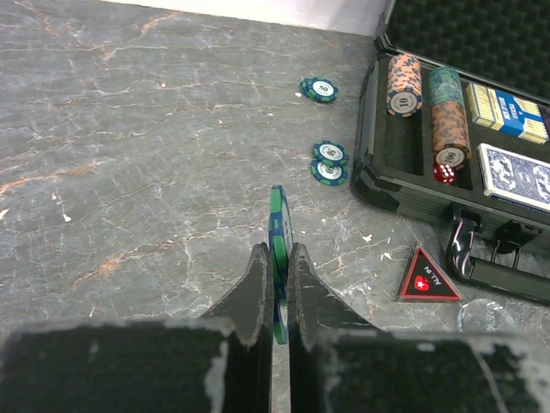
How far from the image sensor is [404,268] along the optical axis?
0.349 metres

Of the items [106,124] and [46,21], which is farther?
[46,21]

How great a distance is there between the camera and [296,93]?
0.457 m

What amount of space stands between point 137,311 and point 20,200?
139mm

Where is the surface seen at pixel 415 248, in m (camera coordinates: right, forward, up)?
(0.138, 0.359, -0.041)

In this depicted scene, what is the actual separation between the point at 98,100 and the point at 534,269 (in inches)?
18.82

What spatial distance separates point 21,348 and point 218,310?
0.055m

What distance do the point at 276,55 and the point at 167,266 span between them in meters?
0.322

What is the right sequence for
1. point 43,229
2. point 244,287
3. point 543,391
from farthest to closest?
point 43,229
point 244,287
point 543,391

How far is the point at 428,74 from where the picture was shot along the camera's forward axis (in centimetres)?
44.7

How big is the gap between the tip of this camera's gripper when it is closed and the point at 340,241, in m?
0.212

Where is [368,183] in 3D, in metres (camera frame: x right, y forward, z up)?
(0.089, 0.353, 0.022)

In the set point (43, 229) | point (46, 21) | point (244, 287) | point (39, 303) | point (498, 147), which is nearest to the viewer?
point (244, 287)

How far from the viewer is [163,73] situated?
16.86 inches

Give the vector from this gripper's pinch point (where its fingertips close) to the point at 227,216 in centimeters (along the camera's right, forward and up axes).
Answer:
(-4.7, 19.4, 1.0)

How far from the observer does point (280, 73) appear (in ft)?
1.547

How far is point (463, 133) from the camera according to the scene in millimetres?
368

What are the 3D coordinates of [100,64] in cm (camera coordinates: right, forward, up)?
(-19.2, 41.6, 15.6)

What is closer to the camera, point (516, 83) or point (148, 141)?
point (148, 141)

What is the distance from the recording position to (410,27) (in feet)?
1.521

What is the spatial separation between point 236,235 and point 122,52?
0.880 feet

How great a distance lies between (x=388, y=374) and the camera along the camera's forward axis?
0.100ft

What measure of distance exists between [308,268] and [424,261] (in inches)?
10.74

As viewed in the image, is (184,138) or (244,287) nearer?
(244,287)

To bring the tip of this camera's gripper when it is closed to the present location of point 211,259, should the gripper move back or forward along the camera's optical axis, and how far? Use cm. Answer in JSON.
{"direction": "forward", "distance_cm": 16.8}

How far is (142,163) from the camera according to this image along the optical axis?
0.355m

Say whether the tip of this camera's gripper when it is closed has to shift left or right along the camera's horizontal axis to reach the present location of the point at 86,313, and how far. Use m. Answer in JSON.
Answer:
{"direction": "left", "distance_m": 0.141}
